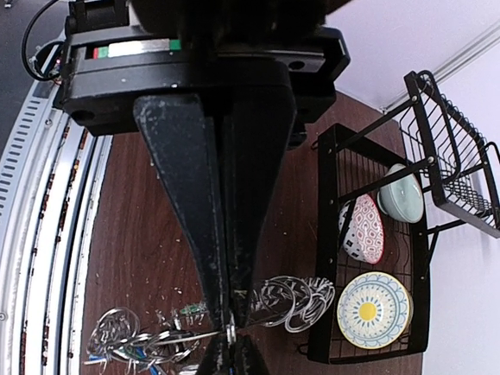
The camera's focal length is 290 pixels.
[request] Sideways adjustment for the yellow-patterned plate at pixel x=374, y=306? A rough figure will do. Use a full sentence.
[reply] Seen from the wrist camera, the yellow-patterned plate at pixel x=374, y=306 is offset from the fingertips by 10 inches right.
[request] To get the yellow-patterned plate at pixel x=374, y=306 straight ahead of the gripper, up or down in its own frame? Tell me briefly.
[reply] Go down.
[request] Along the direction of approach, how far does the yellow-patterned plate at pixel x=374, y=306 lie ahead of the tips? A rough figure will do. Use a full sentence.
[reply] Along the tool axis, the yellow-patterned plate at pixel x=374, y=306 sits beyond the tool tip by 10 inches.
